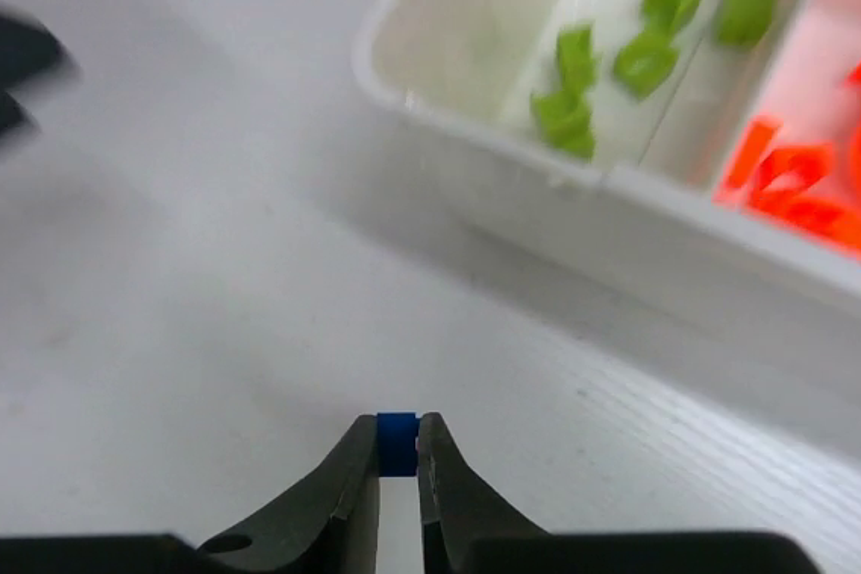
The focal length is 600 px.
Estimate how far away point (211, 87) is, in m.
0.278
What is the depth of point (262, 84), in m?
0.273
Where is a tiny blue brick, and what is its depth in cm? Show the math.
Position in the image: (397, 429)
Edge pixels: (397, 414), (397, 476)
Span in the image = 476 − 414 = 62 px
True span ≈ 1.4 cm
Distance from the camera = focal length × true span / span in the image = 600 × 1.4 / 62 = 13.5 cm
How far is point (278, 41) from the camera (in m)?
0.275
